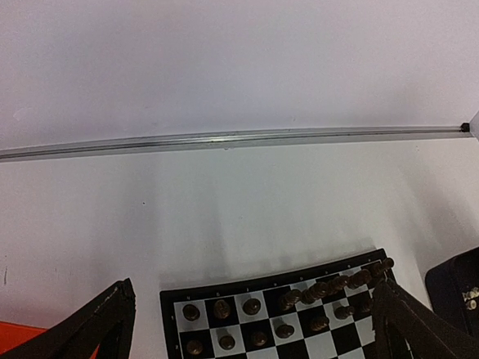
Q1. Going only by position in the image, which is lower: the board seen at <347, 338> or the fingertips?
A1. In the image, the board seen at <347, 338> appears lower than the fingertips.

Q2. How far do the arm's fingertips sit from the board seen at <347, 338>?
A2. Straight-line range from the fingertips to the board seen at <347, 338>: 24.0 cm.

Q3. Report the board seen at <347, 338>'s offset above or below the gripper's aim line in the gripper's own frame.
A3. In the gripper frame, the vertical correction needed to align with the board seen at <347, 338> is 20.1 cm down.

